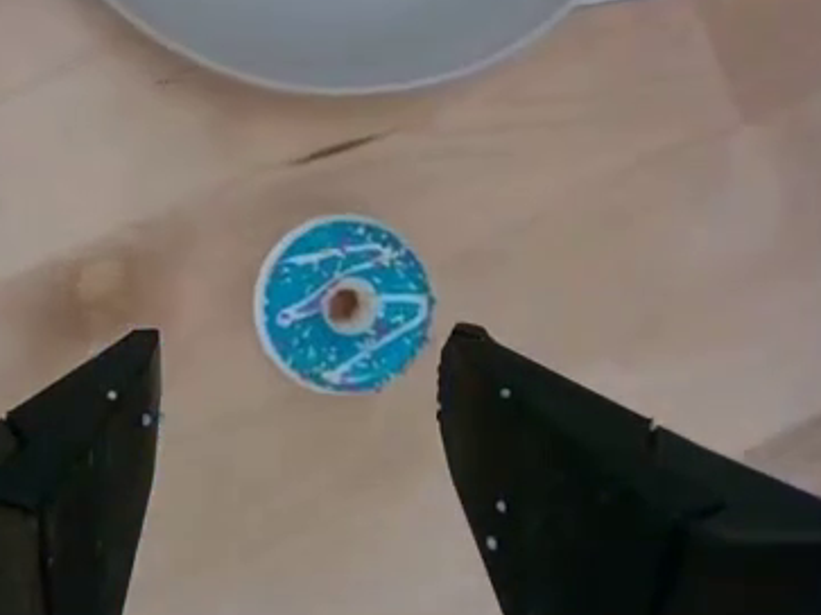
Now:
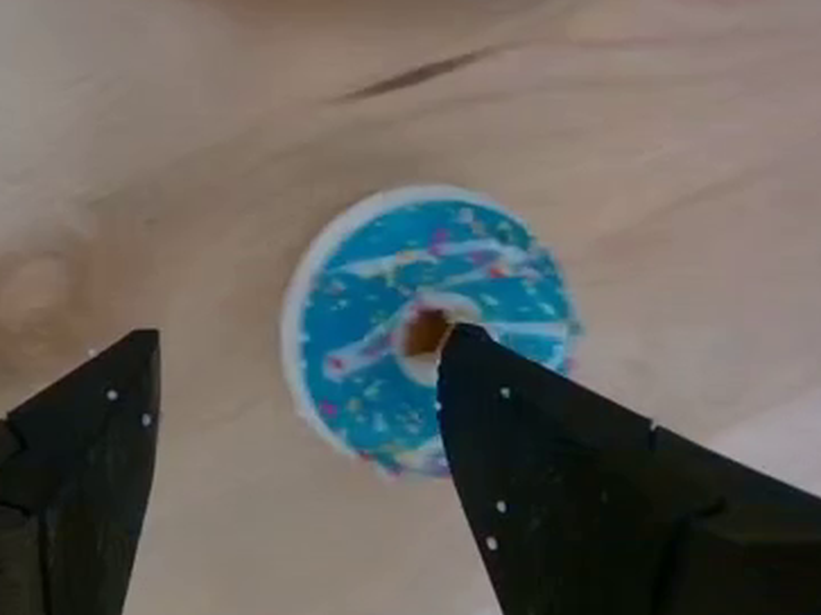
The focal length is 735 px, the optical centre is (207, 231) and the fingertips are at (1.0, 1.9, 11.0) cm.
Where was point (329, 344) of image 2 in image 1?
[280, 305]
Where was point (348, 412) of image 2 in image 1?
[292, 346]
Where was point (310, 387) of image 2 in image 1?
[269, 331]
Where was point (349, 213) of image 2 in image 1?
[295, 230]
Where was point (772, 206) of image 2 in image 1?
[570, 229]
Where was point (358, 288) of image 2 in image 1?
[296, 271]
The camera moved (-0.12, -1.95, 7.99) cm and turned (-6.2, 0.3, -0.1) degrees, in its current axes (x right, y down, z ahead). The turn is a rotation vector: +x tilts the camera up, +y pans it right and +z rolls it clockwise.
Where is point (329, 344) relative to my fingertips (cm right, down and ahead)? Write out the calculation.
Match in image 1: (280, 305)
Lens distortion: small
Without the rotation = (280, 305) rotated by (6.2, -0.3, 0.1) degrees = (276, 225)
Disparity in y = 225 - 344 = -119 px
Pixels from centre = 225 - 231 = -6 px
Depth = (focal length * move down - pixels from centre * move ahead) / disparity = (735 * (-1.95) - (-6) * 7.99) / (-119) = (-1433.25 - (-47.94)) / (-119) = -1385.31 / (-119) = 11.6 cm
Right of the camera = (x - centre x) * depth / focal length = (329 - 207) * 11.6 / 735 = 1.9 cm
Down from the camera = (y - centre y) * depth / focal length = (344 - 231) * 11.6 / 735 = 1.8 cm
Offset = (right, down, depth) - fingertips = (1.9, 1.8, 11.6) - (1.0, 1.9, 11.0) = (0.9, -0.1, 0.6) cm
Between the fingers? maybe
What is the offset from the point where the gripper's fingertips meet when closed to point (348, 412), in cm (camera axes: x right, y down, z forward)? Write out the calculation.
Match in image 1: (292, 346)
Lens distortion: small
Without the rotation = (292, 346) rotated by (6.2, -0.3, 0.1) degrees = (287, 266)
Disparity in y = 266 - 412 = -146 px
Pixels from centre = 266 - 231 = 35 px
Depth = (focal length * move down - pixels from centre * move ahead) / disparity = (735 * (-1.95) - 35 * 7.99) / (-146) = (-1433.25 - 279.65) / (-146) = -1712.9 / (-146) = 11.7 cm
Right of the camera = (x - centre x) * depth / focal length = (348 - 207) * 11.7 / 735 = 2.2 cm
Down from the camera = (y - centre y) * depth / focal length = (412 - 231) * 11.7 / 735 = 2.9 cm
Offset = (right, down, depth) - fingertips = (2.2, 2.9, 11.7) - (1.0, 1.9, 11.0) = (1.2, 1.0, 0.7) cm
Between the fingers? maybe
